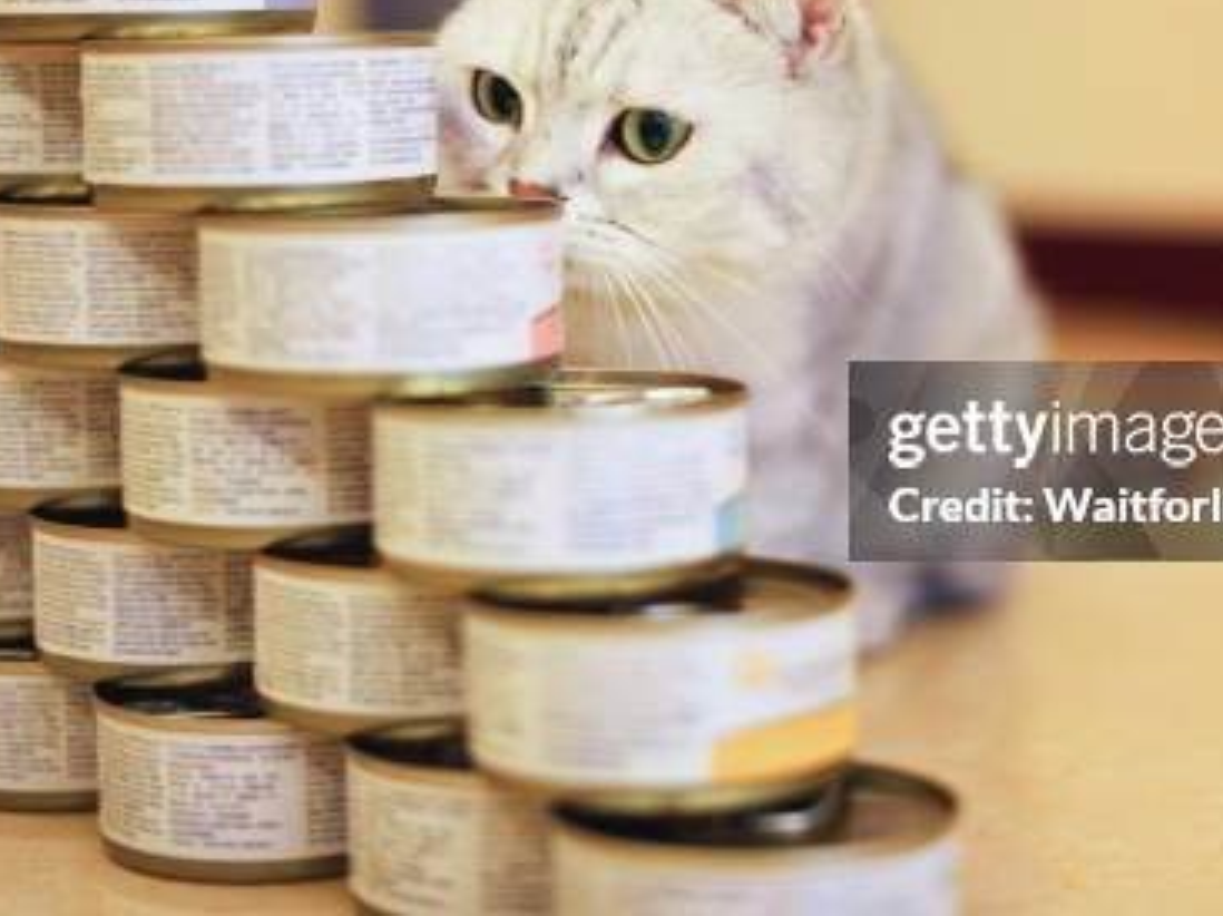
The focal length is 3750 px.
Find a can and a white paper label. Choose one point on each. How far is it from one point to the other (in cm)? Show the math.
Can: pixel (666, 690), depth ≈ 82.8 cm
White paper label: pixel (382, 299), depth ≈ 87.5 cm
Offset across the image ≈ 10.8 cm
Depth offset = 87.5 - 82.8 = 4.7 cm
Straight-line distance = √(offset across the image² + depth offset²) = √(10.8² + 4.7²) = 11.8 cm
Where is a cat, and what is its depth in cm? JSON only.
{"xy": [726, 175], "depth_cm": 105.4}
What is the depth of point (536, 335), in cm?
89.4
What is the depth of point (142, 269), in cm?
94.5
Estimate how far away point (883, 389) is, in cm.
116.1
